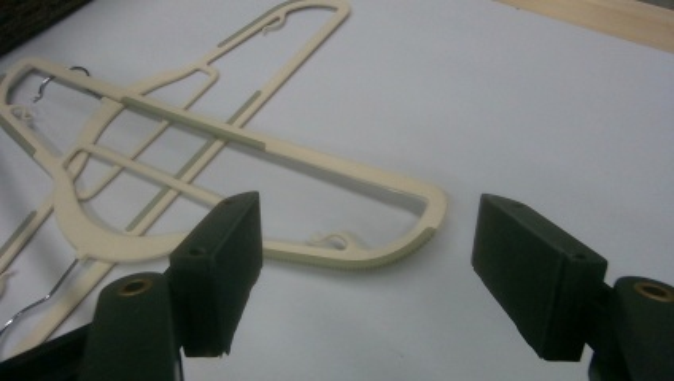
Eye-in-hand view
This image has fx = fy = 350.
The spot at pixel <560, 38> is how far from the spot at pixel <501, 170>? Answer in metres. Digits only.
0.150
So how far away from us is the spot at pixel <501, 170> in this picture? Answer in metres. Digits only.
0.239
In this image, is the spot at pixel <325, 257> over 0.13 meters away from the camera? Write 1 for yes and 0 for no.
1
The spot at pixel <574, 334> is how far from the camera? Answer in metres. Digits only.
0.071
